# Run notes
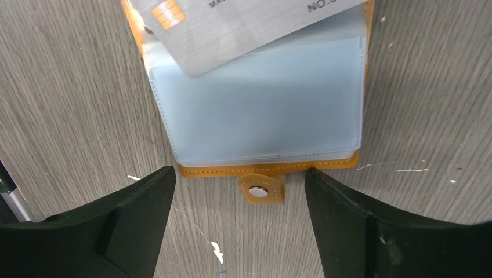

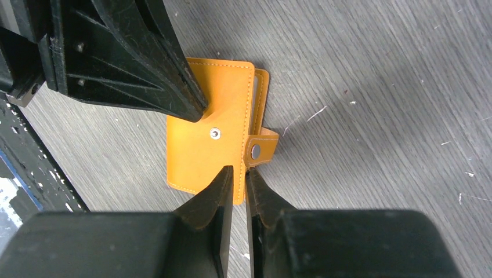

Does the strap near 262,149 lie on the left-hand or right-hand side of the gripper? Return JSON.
{"answer": "right"}
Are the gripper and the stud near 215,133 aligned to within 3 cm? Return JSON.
{"answer": true}
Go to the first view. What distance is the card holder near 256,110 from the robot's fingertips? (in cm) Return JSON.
{"answer_cm": 4.8}
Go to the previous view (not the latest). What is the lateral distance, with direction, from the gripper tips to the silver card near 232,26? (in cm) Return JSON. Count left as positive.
{"left_cm": 0.1}
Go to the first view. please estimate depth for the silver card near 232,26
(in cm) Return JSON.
{"answer_cm": 9.5}
